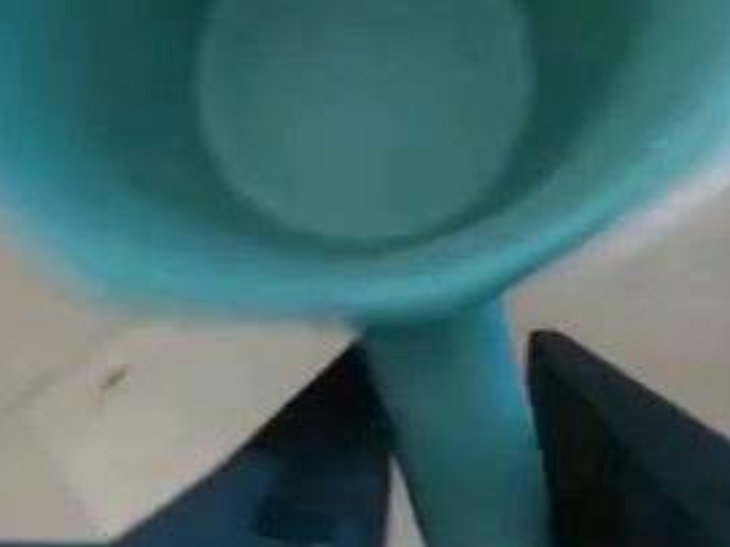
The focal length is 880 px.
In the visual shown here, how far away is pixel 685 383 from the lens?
0.167m

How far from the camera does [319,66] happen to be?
141 millimetres

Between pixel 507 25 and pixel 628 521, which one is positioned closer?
pixel 628 521

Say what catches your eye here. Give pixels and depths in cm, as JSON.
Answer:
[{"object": "pale green mug", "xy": [327, 17], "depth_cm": 14.0}]

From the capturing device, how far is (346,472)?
0.230 ft

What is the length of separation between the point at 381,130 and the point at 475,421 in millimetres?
64

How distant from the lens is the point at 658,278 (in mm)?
168

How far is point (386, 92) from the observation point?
140 mm

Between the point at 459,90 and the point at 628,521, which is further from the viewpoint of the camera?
the point at 459,90

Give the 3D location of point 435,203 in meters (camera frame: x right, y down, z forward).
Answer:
(0.011, -0.011, 0.139)

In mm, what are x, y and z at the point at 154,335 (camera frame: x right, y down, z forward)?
(-42, 12, 175)

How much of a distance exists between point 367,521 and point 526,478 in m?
0.023

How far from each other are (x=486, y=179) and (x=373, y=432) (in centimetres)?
6.8

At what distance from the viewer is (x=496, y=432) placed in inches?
3.56

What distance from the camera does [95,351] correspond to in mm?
176

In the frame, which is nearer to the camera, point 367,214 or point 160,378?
point 367,214

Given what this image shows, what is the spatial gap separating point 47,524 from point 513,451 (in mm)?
119

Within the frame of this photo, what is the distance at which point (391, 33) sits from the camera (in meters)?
0.140
